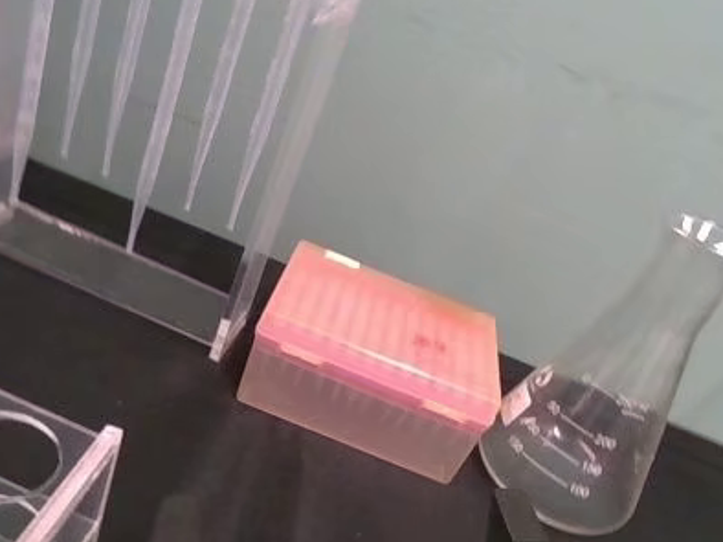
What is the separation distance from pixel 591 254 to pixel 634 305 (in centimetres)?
44.1

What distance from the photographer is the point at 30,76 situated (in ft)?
1.10

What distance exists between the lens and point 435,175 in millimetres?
748

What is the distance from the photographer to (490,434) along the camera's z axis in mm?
366

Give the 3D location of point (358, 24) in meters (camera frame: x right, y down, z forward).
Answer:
(-0.004, -0.234, 0.694)

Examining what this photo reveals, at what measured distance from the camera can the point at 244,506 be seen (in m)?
0.29

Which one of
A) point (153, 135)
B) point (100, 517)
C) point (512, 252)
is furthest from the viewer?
point (512, 252)

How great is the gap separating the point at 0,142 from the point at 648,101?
1.816 feet

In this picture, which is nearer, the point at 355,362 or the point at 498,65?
the point at 355,362

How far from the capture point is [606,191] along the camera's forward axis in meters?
0.72

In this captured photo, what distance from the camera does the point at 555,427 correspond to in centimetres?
33.9

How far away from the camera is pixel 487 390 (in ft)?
1.09

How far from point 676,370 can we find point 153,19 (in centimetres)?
60.3

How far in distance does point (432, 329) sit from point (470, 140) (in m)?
0.40

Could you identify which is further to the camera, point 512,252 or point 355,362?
point 512,252

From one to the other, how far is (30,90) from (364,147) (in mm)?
442

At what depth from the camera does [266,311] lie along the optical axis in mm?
329

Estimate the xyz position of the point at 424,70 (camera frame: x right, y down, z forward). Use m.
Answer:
(0.059, -0.191, 0.702)

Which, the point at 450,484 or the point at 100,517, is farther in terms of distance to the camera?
the point at 450,484

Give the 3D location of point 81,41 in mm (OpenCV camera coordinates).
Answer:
(-130, -107, 326)

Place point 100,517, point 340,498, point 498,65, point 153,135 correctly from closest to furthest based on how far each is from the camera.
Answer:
point 100,517 → point 340,498 → point 153,135 → point 498,65

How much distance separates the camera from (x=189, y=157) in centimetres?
79.2

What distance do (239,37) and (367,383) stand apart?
0.16m
